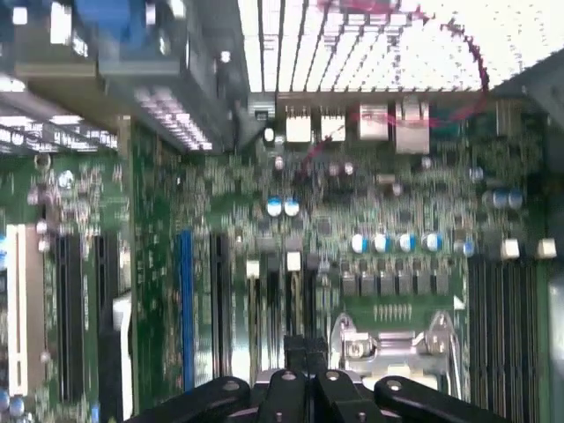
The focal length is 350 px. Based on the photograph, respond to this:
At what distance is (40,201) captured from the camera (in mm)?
186

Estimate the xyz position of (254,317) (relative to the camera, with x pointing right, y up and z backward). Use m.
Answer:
(-0.014, -0.056, -0.192)

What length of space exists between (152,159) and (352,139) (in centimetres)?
10.0

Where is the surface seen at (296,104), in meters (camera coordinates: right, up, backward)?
(0.008, 0.054, -0.169)

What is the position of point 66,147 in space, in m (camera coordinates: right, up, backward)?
(-0.108, 0.035, -0.175)

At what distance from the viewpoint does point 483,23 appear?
10.3 centimetres

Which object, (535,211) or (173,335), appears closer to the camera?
(173,335)

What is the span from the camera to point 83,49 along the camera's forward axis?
3.27 inches

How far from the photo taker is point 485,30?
0.351 ft

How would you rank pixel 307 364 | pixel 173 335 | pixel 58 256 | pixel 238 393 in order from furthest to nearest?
1. pixel 58 256
2. pixel 173 335
3. pixel 307 364
4. pixel 238 393

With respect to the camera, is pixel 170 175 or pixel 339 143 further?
pixel 339 143

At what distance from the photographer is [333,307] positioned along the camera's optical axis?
195mm

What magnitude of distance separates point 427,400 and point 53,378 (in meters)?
0.194

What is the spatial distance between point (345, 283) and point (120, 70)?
0.150 metres

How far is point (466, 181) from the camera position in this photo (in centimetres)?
19.8

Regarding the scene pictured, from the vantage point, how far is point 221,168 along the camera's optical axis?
194mm

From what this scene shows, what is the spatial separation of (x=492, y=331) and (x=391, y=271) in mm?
67

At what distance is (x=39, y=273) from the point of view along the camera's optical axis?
7.27 inches

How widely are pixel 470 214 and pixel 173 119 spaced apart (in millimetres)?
167

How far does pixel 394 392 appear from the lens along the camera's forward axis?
0.102 meters

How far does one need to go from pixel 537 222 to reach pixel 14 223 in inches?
11.57

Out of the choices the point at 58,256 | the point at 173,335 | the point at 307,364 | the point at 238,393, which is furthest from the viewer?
the point at 58,256

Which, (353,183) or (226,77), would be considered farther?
(353,183)
